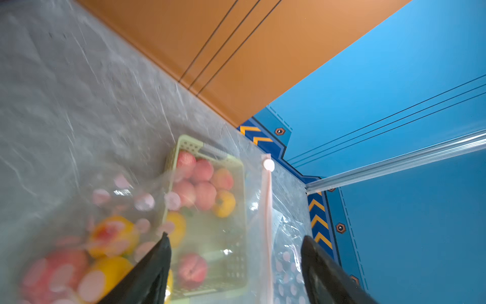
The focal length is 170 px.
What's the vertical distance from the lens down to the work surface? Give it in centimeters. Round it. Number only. 40
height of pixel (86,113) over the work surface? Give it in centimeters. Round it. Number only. 0
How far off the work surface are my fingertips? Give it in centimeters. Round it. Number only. 32
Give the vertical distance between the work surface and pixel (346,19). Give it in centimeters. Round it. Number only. 44
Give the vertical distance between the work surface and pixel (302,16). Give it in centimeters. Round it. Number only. 37
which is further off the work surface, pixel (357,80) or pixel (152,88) pixel (357,80)
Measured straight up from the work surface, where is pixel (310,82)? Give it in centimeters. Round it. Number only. 30
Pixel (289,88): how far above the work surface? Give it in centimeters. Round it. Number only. 25
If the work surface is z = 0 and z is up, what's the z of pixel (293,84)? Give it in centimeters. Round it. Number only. 26
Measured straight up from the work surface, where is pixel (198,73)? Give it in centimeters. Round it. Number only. 6
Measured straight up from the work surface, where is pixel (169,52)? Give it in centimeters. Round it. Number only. 5
